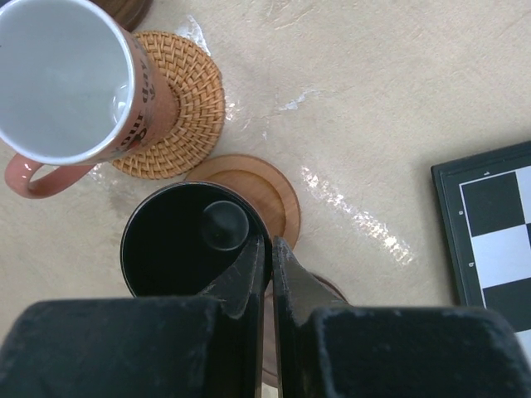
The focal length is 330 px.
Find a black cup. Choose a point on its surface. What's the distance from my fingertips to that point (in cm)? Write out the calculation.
Where the fingertips would meet: pixel (268, 243), depth: about 14.9 cm
Black cup: pixel (188, 231), depth: about 19.9 cm
Forward = object depth - fingertip depth = 19.9 - 14.9 = 5.0 cm
Right of the fingertips: about -4.9 cm
Down from the fingertips: about -0.1 cm
Straight-line distance = sqrt(forward^2 + right^2 + down^2) = sqrt(5.0^2 + (-4.9)^2 + (-0.1)^2) = 7.0 cm
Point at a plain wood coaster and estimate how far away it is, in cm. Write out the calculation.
Position in the image: (246, 174)
Edges: (210, 160), (301, 220)
Span in the image = sqrt((301 - 210)^2 + (220 - 160)^2) = 109 px
True span: about 7.4 cm
Depth = focal length * true span / span in the image = 330 * 7.4 / 109 = 22.4 cm
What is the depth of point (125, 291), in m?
0.241
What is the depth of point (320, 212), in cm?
23.0
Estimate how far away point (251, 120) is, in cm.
22.5
